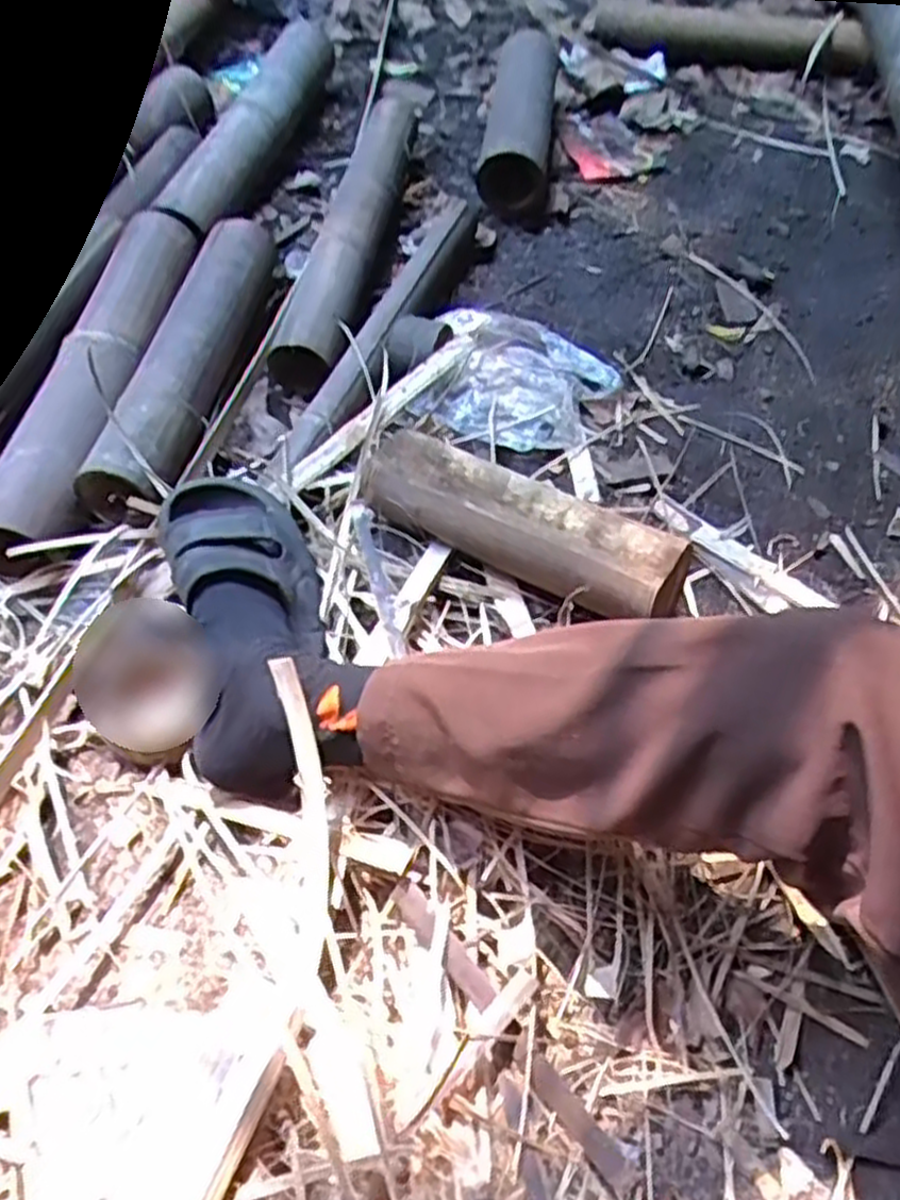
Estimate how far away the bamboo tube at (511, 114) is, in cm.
116.1
